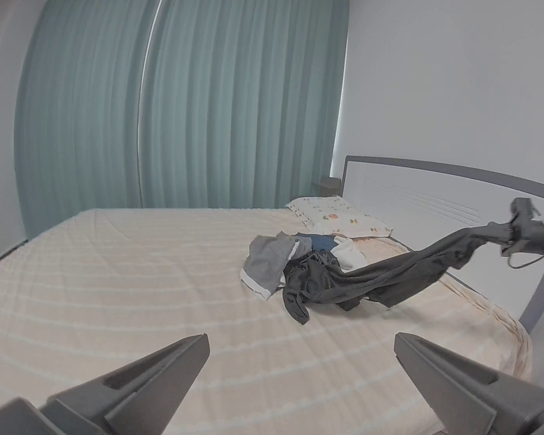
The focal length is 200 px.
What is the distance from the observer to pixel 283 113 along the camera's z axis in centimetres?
168.2

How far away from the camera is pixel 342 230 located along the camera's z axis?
0.979 m

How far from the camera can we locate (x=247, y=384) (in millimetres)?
290

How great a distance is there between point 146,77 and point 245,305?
6.266 feet

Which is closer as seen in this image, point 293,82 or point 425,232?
point 425,232

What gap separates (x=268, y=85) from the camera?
1574mm

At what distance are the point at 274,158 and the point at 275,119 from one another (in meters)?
0.336

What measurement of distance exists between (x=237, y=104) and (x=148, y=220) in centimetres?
112.7

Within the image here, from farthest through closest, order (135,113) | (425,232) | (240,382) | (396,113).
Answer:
(135,113) > (396,113) > (425,232) > (240,382)

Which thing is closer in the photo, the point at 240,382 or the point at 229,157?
the point at 240,382

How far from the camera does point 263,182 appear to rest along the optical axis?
1.817m

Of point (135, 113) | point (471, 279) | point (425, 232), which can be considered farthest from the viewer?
point (135, 113)

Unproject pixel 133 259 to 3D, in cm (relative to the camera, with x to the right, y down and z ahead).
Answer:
(-52.8, 14.6, 68.4)

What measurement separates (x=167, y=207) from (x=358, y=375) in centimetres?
185.0

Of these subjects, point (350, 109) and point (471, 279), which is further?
point (350, 109)

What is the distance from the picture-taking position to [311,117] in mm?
1722

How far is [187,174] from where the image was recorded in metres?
1.687

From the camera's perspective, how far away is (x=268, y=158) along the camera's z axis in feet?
5.784

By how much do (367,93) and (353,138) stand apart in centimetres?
35.6

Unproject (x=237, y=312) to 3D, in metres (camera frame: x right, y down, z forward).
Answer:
(-0.093, 0.235, 0.477)

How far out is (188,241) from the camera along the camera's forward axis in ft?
2.852

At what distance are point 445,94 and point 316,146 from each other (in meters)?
1.240

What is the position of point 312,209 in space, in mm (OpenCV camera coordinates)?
(245, -51, 1223)
